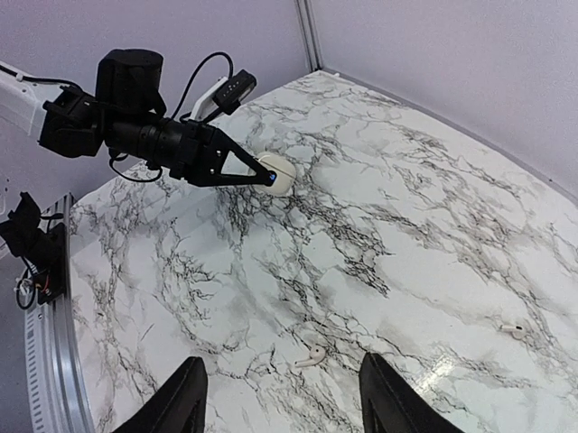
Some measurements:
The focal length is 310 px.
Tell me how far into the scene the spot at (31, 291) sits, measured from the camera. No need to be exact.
45cm
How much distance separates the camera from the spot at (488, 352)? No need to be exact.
25cm
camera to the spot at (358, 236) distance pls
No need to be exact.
38cm
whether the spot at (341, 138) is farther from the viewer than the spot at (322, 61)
no
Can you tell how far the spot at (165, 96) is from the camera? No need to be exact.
65cm
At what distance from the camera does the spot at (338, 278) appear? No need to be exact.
35cm
